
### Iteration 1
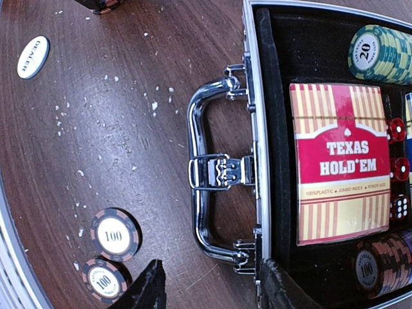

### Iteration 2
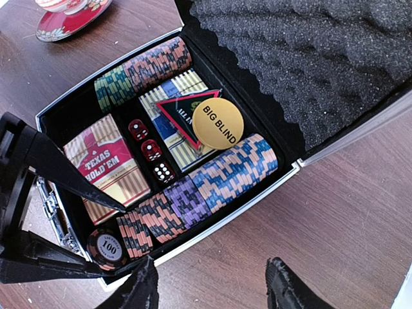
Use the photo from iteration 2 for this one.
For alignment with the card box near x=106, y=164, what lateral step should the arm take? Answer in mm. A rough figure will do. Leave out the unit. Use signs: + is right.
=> -97
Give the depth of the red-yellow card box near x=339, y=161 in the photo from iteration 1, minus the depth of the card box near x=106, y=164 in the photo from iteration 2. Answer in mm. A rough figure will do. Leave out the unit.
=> -82
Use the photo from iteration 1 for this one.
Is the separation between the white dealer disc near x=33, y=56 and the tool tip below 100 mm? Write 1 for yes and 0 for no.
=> 0
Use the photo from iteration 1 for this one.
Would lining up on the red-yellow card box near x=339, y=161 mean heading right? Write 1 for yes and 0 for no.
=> 1
